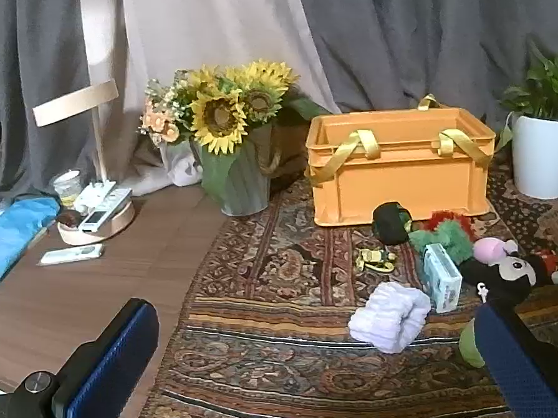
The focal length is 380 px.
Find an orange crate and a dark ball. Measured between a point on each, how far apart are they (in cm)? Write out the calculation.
Orange crate: pixel (398, 167), depth: about 57.6 cm
Dark ball: pixel (390, 222), depth: about 53.7 cm
Offset in the image plane: about 8.2 cm
Depth offset = 57.6 - 53.7 = 3.9 cm
Distance = sqrt(offset in the image plane^2 + depth offset^2) = sqrt(8.2^2 + 3.9^2) = 9.1 cm
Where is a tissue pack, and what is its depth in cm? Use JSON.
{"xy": [442, 276], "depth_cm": 40.5}
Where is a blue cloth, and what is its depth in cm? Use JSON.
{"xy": [2, 236], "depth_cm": 63.8}
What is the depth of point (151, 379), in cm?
36.1
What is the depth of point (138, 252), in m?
0.617
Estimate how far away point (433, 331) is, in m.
0.392
